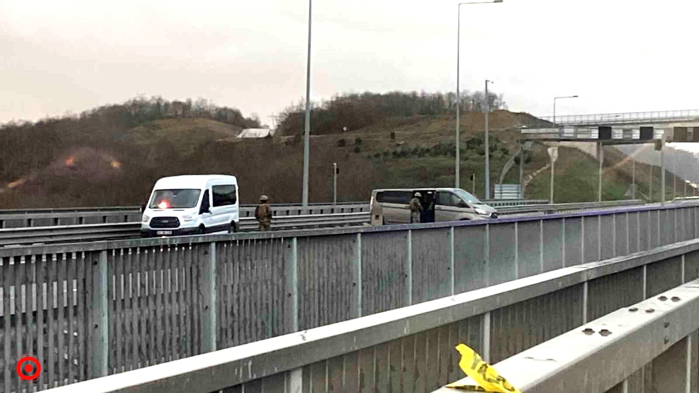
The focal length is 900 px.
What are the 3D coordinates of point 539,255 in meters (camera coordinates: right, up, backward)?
(3.09, -0.95, -14.67)

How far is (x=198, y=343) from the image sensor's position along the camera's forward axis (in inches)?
324

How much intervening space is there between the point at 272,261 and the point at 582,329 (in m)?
4.89

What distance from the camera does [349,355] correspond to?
4508mm

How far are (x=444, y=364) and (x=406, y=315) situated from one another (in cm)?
85

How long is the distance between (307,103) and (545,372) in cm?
3780

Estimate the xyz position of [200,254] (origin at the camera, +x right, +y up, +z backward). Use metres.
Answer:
(-1.39, -0.54, -8.42)

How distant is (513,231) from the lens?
14188mm

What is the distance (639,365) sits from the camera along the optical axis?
509cm

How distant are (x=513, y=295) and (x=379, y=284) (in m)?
3.32

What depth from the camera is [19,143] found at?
2776 inches

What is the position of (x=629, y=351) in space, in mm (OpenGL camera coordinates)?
(1517, -842, -4898)

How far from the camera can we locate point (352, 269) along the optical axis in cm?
1065

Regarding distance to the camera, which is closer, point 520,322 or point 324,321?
point 520,322

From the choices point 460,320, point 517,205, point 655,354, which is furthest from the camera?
point 517,205

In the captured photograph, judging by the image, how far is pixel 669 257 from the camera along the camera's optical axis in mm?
17578

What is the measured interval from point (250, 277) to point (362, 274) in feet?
6.90

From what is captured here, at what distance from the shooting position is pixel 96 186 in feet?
246

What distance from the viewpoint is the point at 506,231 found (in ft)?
46.2

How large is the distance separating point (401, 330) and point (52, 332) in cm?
283

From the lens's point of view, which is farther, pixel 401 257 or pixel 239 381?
pixel 401 257

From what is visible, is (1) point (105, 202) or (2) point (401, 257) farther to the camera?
(1) point (105, 202)

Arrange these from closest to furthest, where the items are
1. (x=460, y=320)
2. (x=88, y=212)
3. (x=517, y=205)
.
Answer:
(x=460, y=320) → (x=88, y=212) → (x=517, y=205)
